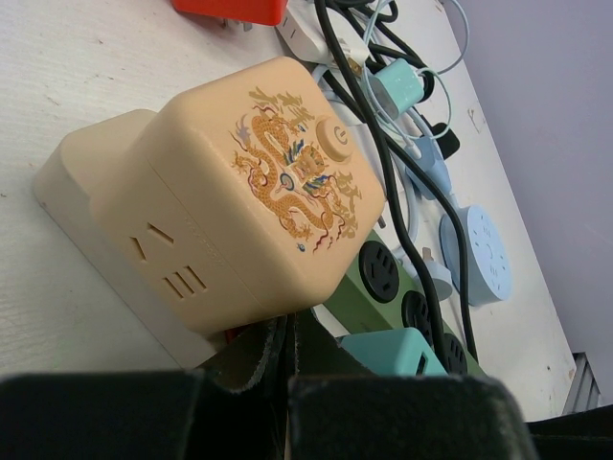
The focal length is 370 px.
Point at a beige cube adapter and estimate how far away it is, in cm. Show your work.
Position in the image: (224, 210)
Edge pixels: (166, 105), (270, 316)
Span in pixels = sqrt((270 - 166)**2 + (316 - 105)**2) = 235 px
Real span ~ 5.5 cm
Distance = focal length * real span / span in pixels = 370 * 5.5 / 235 = 8.7 cm
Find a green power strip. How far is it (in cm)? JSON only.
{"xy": [351, 306], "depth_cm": 21.2}
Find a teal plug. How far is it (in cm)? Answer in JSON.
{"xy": [395, 352], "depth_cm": 12.6}
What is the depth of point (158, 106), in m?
0.174
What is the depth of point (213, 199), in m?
0.081
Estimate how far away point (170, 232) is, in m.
0.091
